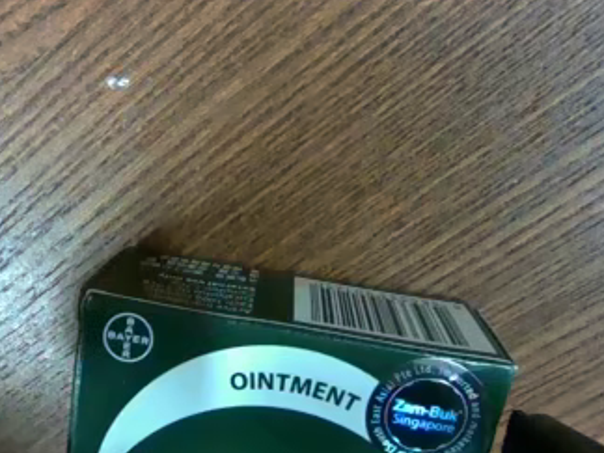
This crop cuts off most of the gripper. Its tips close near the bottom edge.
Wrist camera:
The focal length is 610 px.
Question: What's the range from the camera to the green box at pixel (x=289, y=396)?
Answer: 0.091 meters

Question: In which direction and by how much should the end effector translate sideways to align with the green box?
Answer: right: 0.008 meters

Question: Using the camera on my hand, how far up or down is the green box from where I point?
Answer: up: 0.009 meters

